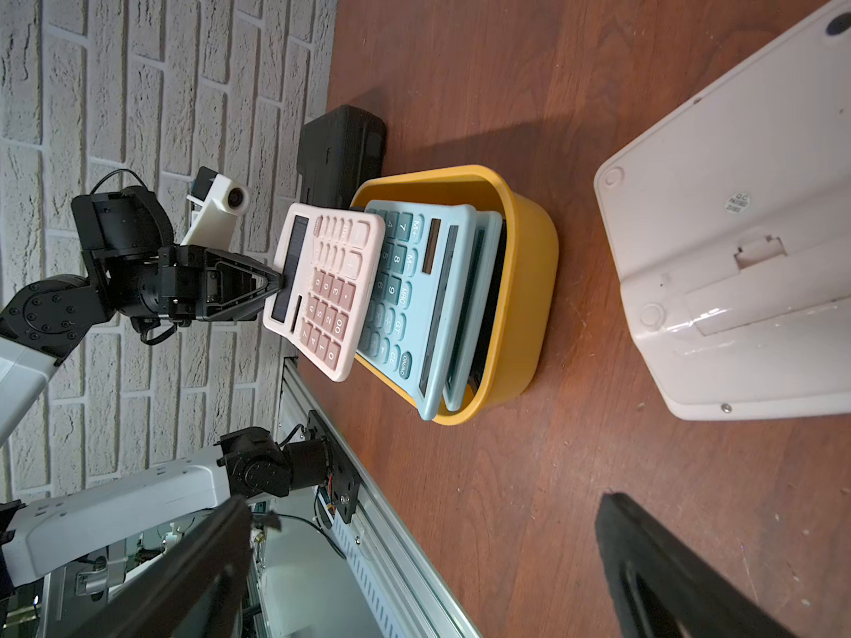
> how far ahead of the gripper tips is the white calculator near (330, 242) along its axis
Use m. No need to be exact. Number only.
0.22
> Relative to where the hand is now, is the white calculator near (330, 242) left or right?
left
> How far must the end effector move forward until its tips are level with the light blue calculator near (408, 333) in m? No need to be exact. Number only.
0.15
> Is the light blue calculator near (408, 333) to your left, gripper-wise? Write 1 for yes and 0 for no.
1
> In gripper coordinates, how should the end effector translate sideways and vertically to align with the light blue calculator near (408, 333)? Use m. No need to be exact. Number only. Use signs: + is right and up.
-0.01, -0.03
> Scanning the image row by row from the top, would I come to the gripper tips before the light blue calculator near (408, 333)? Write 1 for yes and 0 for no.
0
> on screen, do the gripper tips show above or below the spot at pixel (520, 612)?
above
